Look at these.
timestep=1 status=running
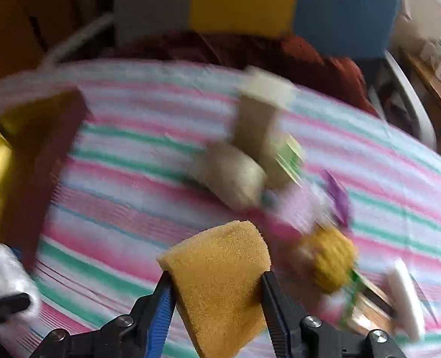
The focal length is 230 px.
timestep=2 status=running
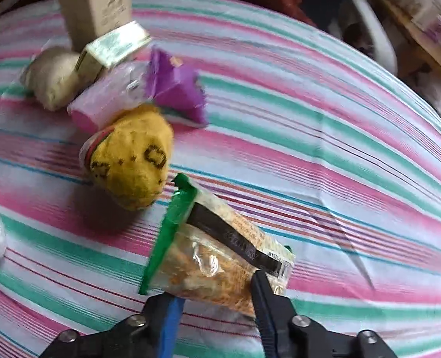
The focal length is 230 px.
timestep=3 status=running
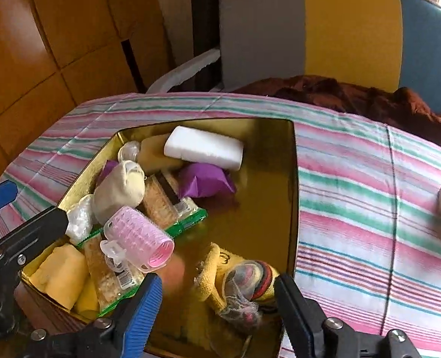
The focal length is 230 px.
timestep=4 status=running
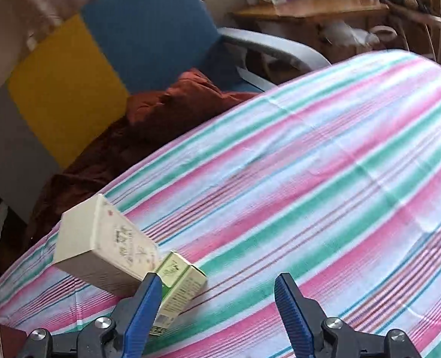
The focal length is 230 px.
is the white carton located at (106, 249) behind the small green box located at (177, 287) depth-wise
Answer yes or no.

no

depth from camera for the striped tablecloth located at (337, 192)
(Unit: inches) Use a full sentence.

The striped tablecloth located at (337, 192) appears at a camera distance of 8.0 inches.

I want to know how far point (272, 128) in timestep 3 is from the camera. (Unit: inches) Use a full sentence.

Looking through the camera, point (272, 128) in timestep 3 is about 11.7 inches away.

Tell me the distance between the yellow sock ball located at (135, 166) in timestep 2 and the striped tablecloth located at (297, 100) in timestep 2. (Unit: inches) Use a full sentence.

The striped tablecloth located at (297, 100) in timestep 2 lies at a distance from the yellow sock ball located at (135, 166) in timestep 2 of about 6.9 inches.

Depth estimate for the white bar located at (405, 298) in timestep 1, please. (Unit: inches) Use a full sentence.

From the lens, the white bar located at (405, 298) in timestep 1 is about 6.3 inches away.

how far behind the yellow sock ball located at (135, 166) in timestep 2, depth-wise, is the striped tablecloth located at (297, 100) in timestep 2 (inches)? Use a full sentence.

Relative to the camera, the striped tablecloth located at (297, 100) in timestep 2 is deeper than the yellow sock ball located at (135, 166) in timestep 2 by 3.6 inches.

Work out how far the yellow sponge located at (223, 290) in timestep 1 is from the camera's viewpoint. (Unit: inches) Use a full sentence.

Relative to the camera, the yellow sponge located at (223, 290) in timestep 1 sits at a depth of 4.1 inches.

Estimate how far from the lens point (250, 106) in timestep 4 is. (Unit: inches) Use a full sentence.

Point (250, 106) in timestep 4 is at a depth of 13.2 inches.

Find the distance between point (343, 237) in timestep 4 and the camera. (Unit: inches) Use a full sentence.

By my estimate, point (343, 237) in timestep 4 is 6.8 inches from the camera.

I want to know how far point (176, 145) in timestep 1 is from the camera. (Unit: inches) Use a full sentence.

The camera sees point (176, 145) in timestep 1 at a depth of 11.3 inches.

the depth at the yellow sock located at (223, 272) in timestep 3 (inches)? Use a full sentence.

The distance from the camera to the yellow sock located at (223, 272) in timestep 3 is 5.8 inches.

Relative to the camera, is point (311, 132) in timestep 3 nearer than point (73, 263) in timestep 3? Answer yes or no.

no

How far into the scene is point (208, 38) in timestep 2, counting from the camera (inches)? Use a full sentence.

From the lens, point (208, 38) in timestep 2 is about 9.5 inches away.

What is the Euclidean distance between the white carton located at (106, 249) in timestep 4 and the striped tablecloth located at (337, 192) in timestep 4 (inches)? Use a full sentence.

The estimated distance from the striped tablecloth located at (337, 192) in timestep 4 to the white carton located at (106, 249) in timestep 4 is 8.0 inches.

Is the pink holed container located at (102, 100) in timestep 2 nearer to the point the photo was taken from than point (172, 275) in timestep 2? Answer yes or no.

no

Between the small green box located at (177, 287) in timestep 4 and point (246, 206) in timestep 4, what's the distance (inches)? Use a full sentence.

A straight line from the small green box located at (177, 287) in timestep 4 to point (246, 206) in timestep 4 would be 4.0 inches long.

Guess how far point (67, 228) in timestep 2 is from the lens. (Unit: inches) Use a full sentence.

The photo places point (67, 228) in timestep 2 at a depth of 5.8 inches.

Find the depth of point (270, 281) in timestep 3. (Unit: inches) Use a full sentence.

Point (270, 281) in timestep 3 lies at roughly 5.5 inches from the camera.

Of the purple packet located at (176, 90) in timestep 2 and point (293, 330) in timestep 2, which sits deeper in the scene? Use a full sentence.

Looking at the purple packet located at (176, 90) in timestep 2 and point (293, 330) in timestep 2, the one further back is the purple packet located at (176, 90) in timestep 2.

